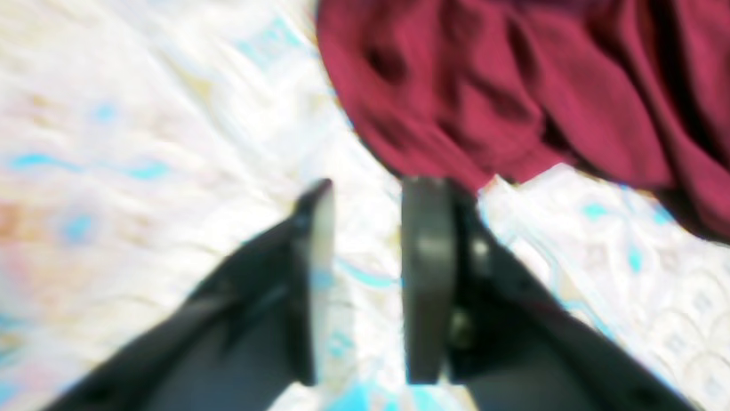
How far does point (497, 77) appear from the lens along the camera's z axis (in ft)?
0.758

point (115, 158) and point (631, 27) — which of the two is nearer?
point (115, 158)

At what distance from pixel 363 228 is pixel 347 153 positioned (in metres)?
0.033

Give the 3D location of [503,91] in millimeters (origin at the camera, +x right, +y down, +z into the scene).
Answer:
(66, -54, 231)

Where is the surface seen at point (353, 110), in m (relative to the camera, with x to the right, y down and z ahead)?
(-0.005, -0.041, 0.216)

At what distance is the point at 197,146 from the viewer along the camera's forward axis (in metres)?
0.195

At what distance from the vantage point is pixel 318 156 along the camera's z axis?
0.206 meters

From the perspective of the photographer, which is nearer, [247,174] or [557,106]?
[247,174]

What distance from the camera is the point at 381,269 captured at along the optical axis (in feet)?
0.644

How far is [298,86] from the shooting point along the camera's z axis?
0.214 metres

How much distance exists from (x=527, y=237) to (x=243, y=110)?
0.136 m

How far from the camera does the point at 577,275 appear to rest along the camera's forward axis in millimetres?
218

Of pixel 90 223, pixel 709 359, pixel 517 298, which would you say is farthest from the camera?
pixel 709 359

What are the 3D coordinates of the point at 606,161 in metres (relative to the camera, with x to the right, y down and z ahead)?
(0.121, -0.022, 0.238)

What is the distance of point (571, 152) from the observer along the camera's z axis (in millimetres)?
238

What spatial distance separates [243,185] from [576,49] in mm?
180

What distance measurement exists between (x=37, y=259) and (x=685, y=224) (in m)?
0.289

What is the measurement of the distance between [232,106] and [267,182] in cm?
3.6

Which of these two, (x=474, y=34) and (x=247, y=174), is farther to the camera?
(x=474, y=34)

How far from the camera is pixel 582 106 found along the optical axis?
24.3cm

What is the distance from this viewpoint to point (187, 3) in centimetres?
21.4

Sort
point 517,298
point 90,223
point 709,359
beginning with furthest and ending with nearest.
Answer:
point 709,359, point 90,223, point 517,298
